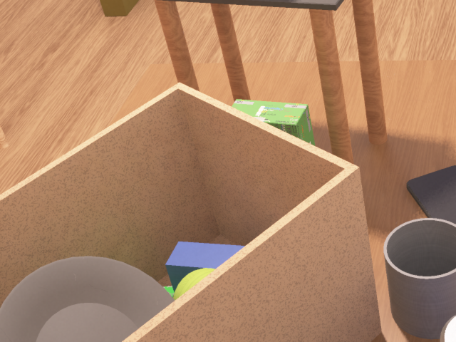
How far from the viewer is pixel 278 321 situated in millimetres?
708

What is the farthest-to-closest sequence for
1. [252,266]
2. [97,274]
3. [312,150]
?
1. [97,274]
2. [312,150]
3. [252,266]

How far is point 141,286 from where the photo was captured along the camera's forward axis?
0.79m

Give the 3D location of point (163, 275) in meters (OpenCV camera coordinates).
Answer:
(-0.077, 0.124, 0.961)

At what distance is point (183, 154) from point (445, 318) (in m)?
0.33

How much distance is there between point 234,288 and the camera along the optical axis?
25.67 inches

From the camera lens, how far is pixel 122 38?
110.66 inches

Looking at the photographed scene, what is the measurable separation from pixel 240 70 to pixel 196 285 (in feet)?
1.78

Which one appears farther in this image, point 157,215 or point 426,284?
point 157,215

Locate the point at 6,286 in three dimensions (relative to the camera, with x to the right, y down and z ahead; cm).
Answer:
(-22.4, 11.7, 81.6)

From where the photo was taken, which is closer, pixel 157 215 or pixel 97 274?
pixel 97 274

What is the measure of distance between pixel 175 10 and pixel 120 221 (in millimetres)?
265

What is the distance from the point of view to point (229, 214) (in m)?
0.94

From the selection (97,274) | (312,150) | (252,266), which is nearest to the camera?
(252,266)

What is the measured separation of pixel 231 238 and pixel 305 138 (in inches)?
7.08

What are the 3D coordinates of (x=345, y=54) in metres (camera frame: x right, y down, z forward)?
(0.354, -0.350, 2.427)

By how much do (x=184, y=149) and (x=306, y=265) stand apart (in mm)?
258

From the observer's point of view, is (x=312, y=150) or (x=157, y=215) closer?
(x=312, y=150)

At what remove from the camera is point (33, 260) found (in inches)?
32.57

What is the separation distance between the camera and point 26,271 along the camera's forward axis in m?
0.83

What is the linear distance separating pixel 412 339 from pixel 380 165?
28.7 cm

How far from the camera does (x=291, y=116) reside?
0.85 metres

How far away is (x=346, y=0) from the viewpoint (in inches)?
106.02
